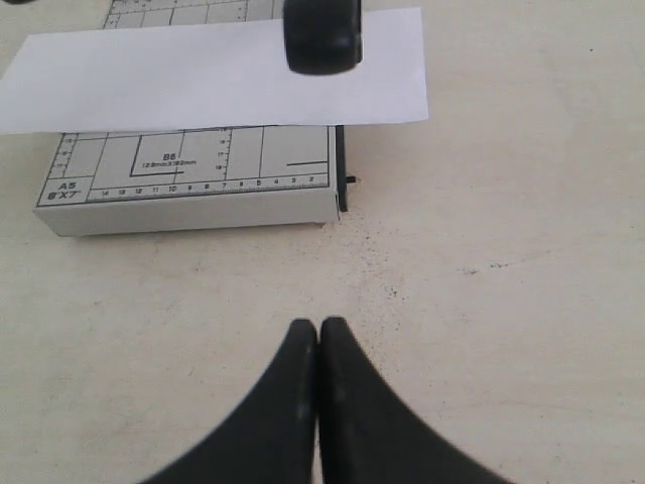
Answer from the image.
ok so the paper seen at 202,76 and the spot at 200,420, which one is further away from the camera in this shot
The paper seen at 202,76.
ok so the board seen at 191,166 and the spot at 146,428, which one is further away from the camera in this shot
The board seen at 191,166.
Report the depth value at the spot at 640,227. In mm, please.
277 mm.
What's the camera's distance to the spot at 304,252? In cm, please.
29.6 cm.
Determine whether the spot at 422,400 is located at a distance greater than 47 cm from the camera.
No.
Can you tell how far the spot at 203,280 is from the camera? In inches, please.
11.6 in.
